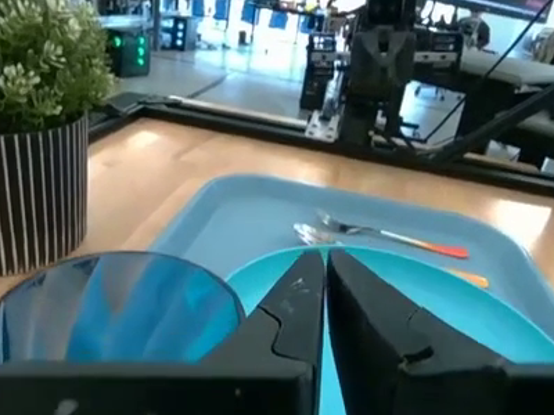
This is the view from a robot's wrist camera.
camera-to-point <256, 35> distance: 475 centimetres.
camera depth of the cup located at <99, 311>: 20 centimetres.
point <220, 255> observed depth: 42 centimetres.
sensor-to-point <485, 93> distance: 94 centimetres.
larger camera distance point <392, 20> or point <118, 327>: Point <392, 20>.
